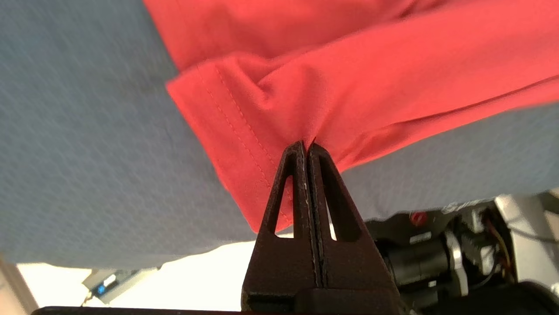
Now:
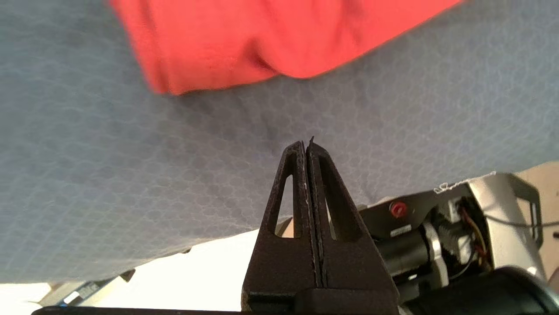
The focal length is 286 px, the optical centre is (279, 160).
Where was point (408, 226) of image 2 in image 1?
[428, 234]
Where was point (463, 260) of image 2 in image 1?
[485, 271]
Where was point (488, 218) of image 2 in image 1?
[513, 230]
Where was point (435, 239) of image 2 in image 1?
[456, 248]
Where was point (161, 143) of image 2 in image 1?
[208, 168]
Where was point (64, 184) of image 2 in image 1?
[133, 196]
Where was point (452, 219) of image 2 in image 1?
[475, 229]
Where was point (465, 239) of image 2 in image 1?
[488, 249]
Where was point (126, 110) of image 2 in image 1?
[183, 142]
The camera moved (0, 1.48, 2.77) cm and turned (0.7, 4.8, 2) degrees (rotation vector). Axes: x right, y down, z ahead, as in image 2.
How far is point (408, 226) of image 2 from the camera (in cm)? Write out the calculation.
Same point in image 1: (428, 234)
Lens distortion: small
Without the rotation = (428, 234) rotated by (-0.7, -4.8, -2) degrees = (402, 230)
Disparity in x = 402 - 408 = -6 px, too small to triangulate
Depth ≈ 53.7 cm
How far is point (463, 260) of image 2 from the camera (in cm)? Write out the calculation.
Same point in image 1: (485, 271)
Lens distortion: small
Without the rotation = (485, 271) rotated by (-0.7, -4.8, -2) degrees = (455, 262)
Disparity in x = 455 - 463 = -8 px, too small to triangulate
Depth ≈ 62.9 cm
